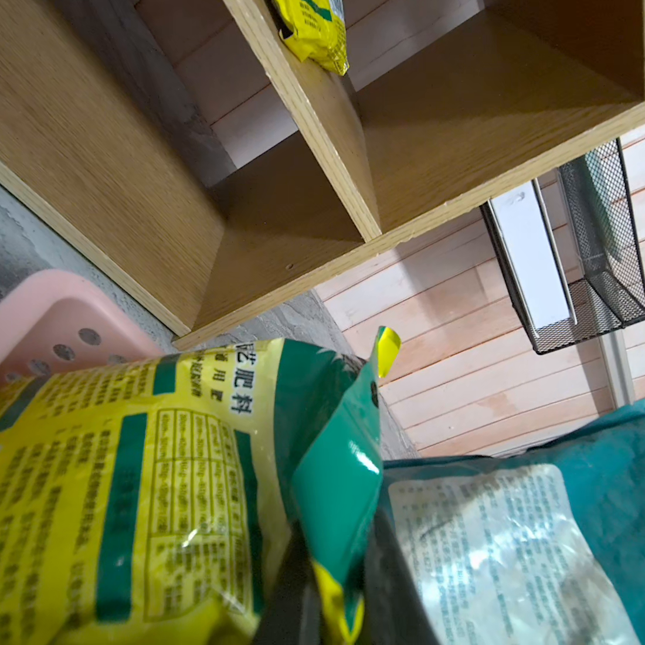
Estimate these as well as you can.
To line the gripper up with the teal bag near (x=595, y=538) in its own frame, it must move 6 cm down.
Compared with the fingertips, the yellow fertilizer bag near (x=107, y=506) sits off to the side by 5 cm left.
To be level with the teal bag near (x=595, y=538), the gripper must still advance 4 cm.
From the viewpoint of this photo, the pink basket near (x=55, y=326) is 15 cm away.
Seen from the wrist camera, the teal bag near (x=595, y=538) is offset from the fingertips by 10 cm right.
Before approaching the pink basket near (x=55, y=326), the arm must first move 11 cm left and 1 cm up.
